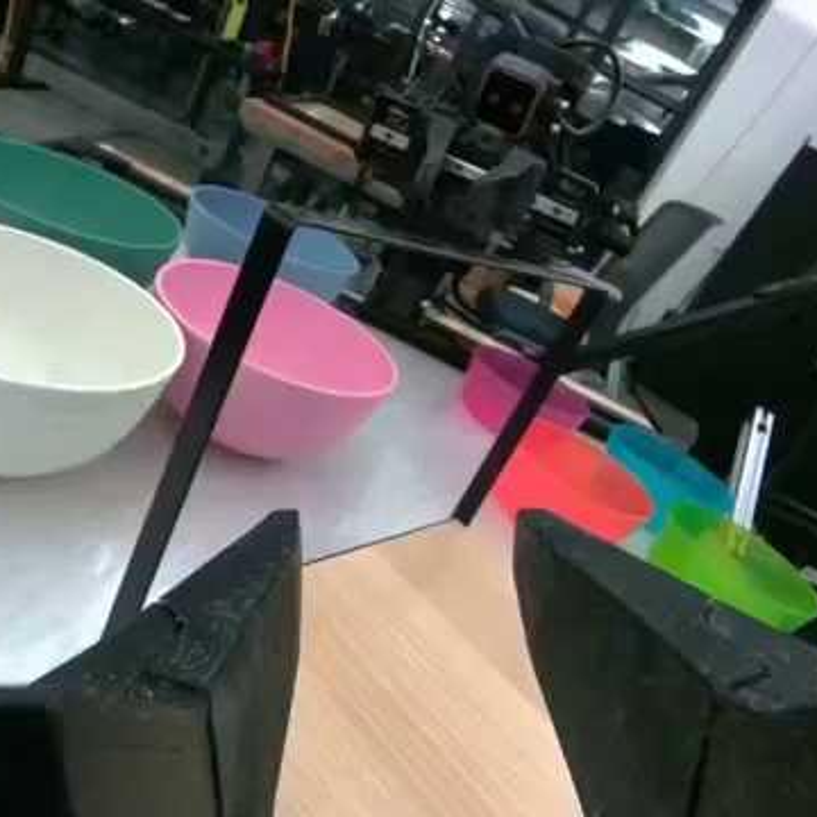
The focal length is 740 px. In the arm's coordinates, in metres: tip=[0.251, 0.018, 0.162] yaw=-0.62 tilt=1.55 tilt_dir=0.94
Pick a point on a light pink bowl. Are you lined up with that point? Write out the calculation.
Light pink bowl: pixel (314, 366)
Where the gripper would land, going straight down: below the image
Error right in the image ≈ 0.011 m
Error up in the image ≈ 0.365 m
Image right, in the arm's axes = (cos(yaw), sin(yaw)) = (cos(-0.62), sin(-0.62)) = (0.814, -0.581)
Image up, in the arm's axes = (-sin(yaw), cos(yaw)) = (0.581, 0.814)
Move = error right · image right + error up · image up = 0.011 · (0.814, -0.581) + 0.365 · (0.581, 0.814) = (0.221, 0.291) m
Goal = tip + move = (0.251, 0.018) + (0.221, 0.291) = (0.472, 0.309) m
Length of the move = √(0.221² + 0.291²) = 0.365 m
Lined up (within 0.02 m)? 0.365 ≥ 0.02, so no
